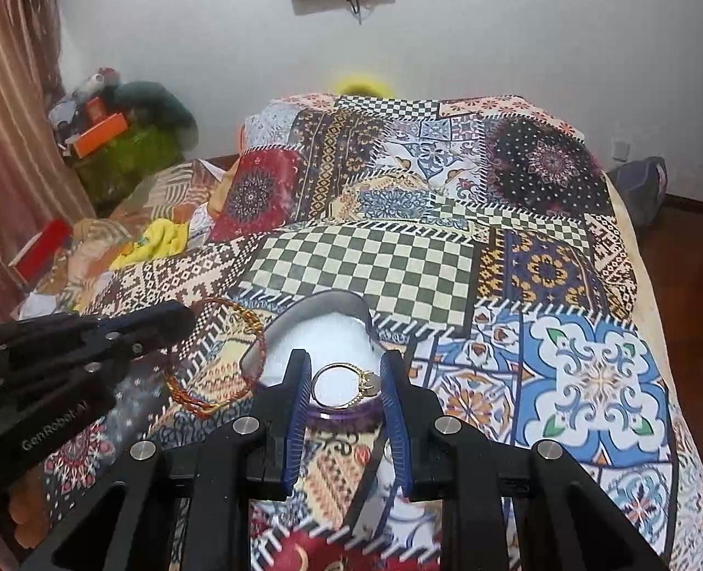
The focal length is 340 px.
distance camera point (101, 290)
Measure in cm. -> 36.5 cm
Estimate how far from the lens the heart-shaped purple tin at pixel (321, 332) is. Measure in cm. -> 24.6 cm
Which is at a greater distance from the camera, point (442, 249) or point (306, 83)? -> Point (306, 83)
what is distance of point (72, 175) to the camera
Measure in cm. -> 129.6 cm
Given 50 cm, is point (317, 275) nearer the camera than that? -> Yes
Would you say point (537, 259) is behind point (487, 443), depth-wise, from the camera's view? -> Yes
